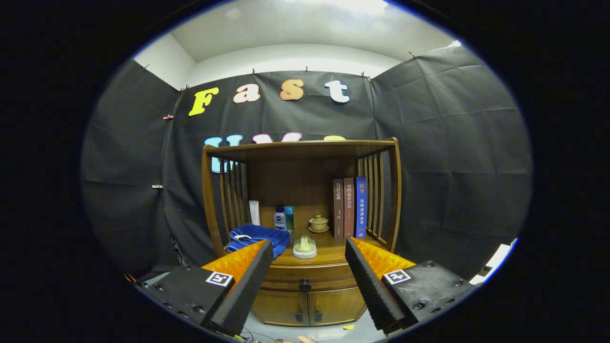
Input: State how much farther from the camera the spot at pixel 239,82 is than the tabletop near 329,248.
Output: 23.3 inches
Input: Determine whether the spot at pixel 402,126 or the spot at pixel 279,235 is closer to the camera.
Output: the spot at pixel 279,235
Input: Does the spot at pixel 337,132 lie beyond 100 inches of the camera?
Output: no
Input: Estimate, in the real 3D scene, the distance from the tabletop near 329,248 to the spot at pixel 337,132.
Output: 35.2 inches
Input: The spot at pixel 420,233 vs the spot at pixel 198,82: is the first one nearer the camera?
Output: yes
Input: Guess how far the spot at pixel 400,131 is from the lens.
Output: 37.1 inches
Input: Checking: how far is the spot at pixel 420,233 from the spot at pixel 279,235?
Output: 34.4 inches
